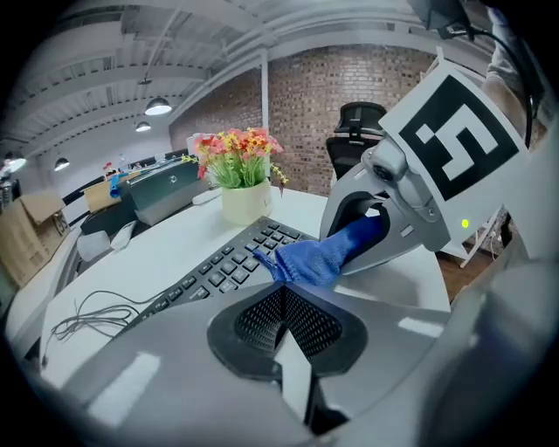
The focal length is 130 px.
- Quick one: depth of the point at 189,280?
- Roughly 12.5cm from the viewpoint.
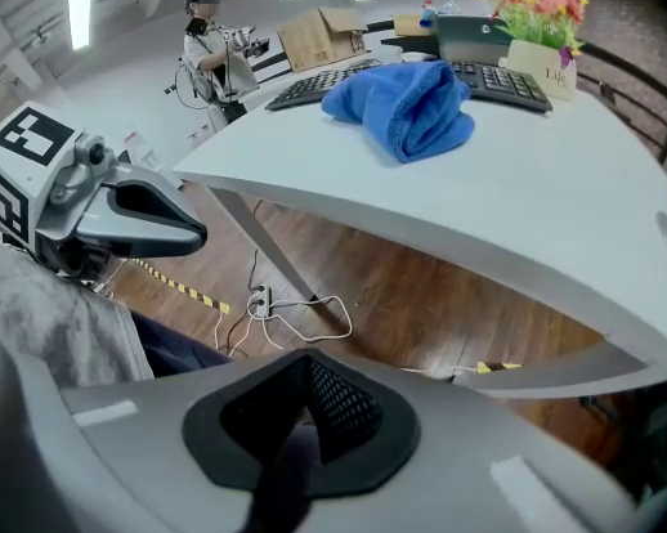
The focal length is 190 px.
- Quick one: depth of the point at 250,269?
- Roughly 111.1cm from the viewpoint.
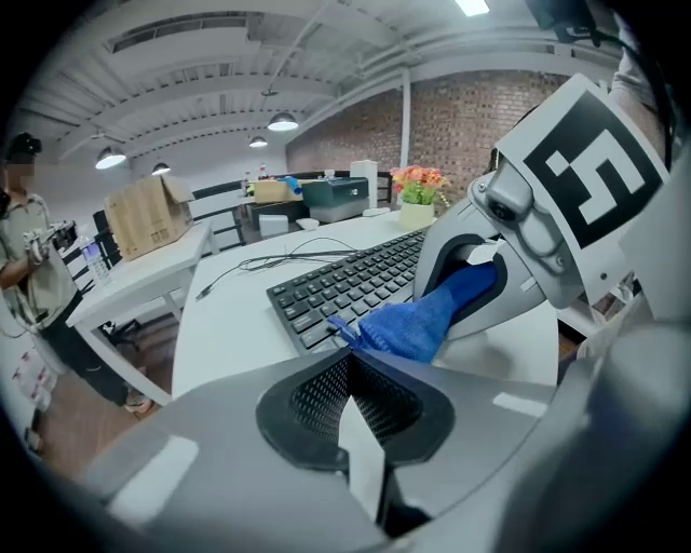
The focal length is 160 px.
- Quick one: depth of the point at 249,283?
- Roughly 25.3cm from the viewpoint.
